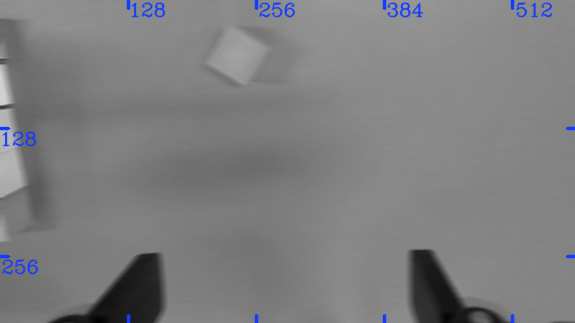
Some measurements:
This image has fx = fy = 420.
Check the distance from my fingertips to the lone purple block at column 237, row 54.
423 mm
